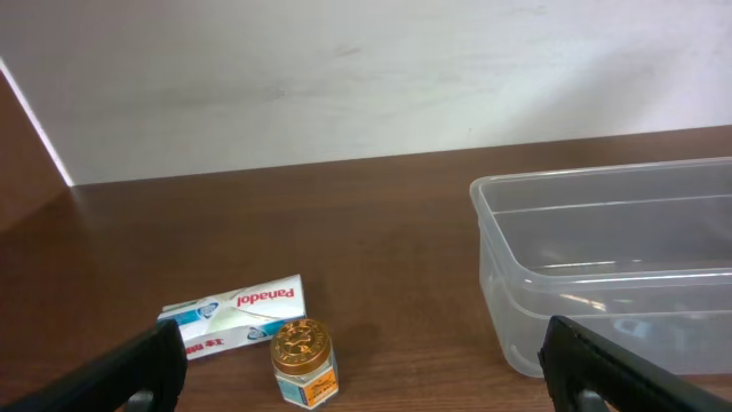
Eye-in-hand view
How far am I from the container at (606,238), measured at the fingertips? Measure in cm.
Looks like 31.2 centimetres.
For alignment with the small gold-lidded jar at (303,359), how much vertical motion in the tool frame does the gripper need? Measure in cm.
Offset is 11.7 centimetres down.
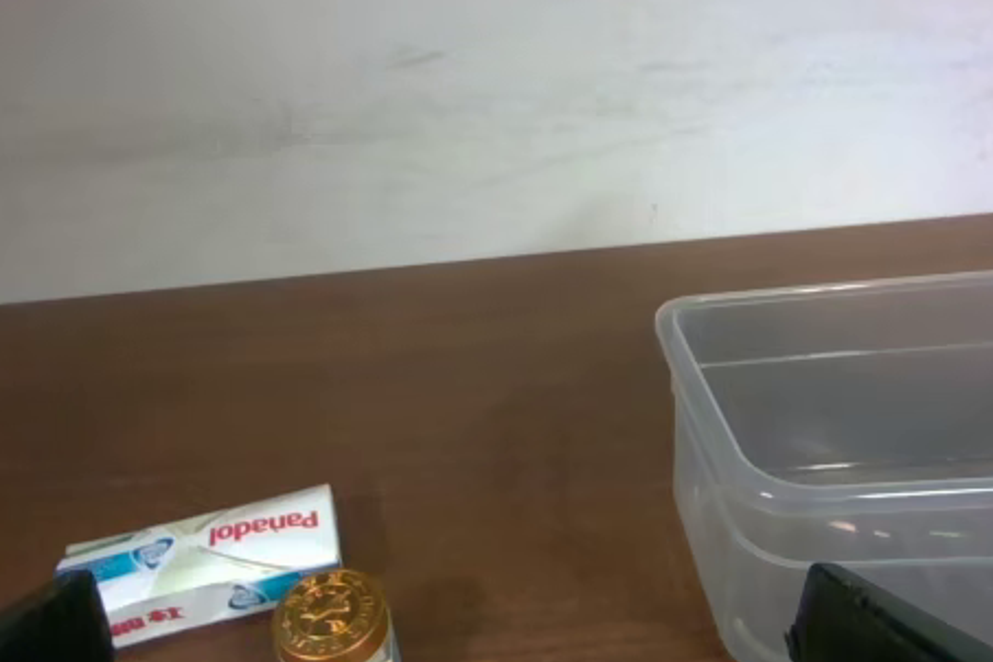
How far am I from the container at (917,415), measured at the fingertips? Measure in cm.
Looks like 31.2 centimetres.
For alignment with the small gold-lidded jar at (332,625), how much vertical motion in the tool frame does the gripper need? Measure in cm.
Offset is 11.5 centimetres down.
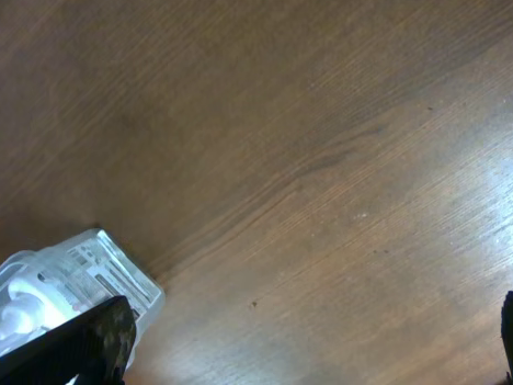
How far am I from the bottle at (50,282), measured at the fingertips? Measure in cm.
Looks like 29.4 centimetres.
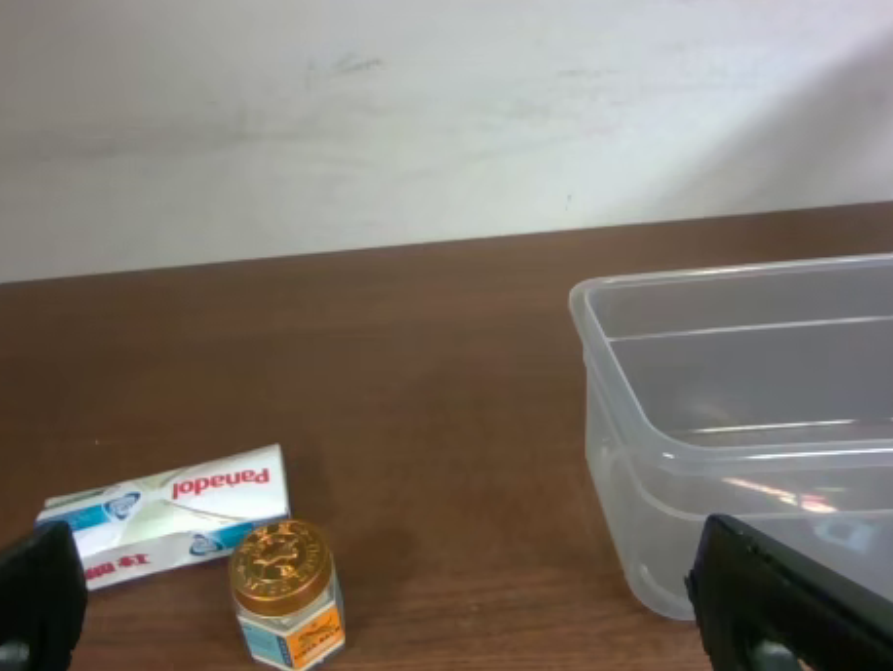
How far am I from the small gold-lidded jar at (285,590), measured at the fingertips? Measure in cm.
Looks like 15.7 centimetres.
